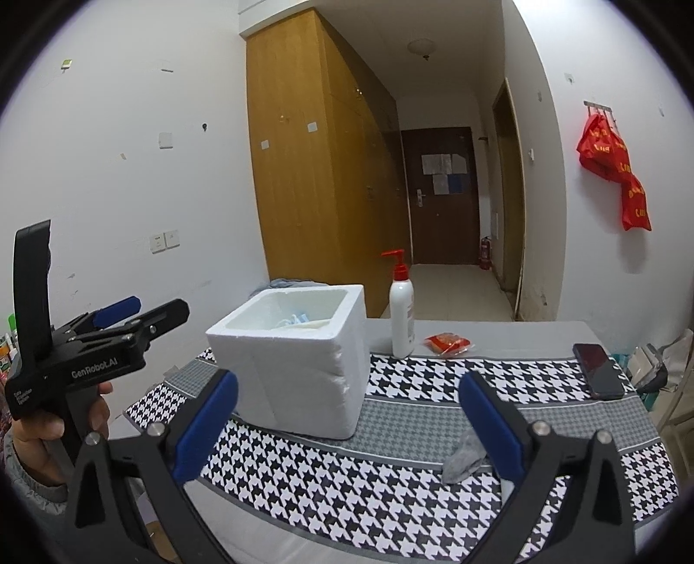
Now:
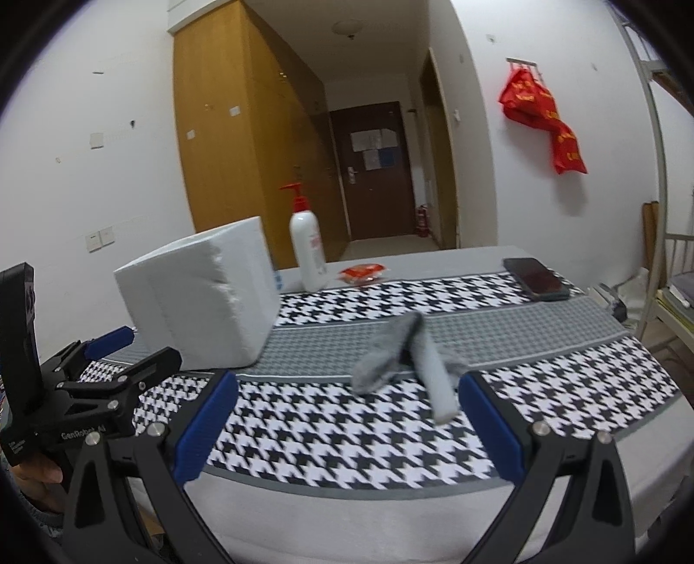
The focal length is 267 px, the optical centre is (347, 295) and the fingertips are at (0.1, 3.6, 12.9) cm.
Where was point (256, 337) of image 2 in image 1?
[355, 413]
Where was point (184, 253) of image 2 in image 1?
[301, 344]
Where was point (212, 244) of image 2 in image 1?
[334, 343]
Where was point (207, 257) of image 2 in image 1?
[329, 354]
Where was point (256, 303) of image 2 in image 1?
[357, 381]
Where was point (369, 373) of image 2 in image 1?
[460, 469]
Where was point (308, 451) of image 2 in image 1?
[403, 529]
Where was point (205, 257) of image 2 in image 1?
[326, 354]
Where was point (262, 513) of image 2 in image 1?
out of view
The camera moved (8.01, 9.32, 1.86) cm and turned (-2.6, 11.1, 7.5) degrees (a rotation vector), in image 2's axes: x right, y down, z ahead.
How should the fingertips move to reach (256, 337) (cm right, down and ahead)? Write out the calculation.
In image 1: (355, 413)
Lens distortion: too large to triangulate
Depth by eye ≈ 31.9 cm
Right of the camera ≈ -11.5 cm
Down from the camera ≈ 5.3 cm
Offset = (right, down, depth) - fingertips = (-11.5, 5.3, 31.9) - (0.1, 3.6, 12.9) = (-11.6, 1.7, 19.0) cm
Between the fingers? no
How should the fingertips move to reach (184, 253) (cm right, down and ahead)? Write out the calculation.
In image 1: (301, 344)
Lens distortion: too large to triangulate
Depth by eye ≈ 24.2 cm
Right of the camera ≈ -17.3 cm
Down from the camera ≈ -4.5 cm
Offset = (right, down, depth) - fingertips = (-17.3, -4.5, 24.2) - (0.1, 3.6, 12.9) = (-17.4, -8.1, 11.3) cm
Between the fingers? no
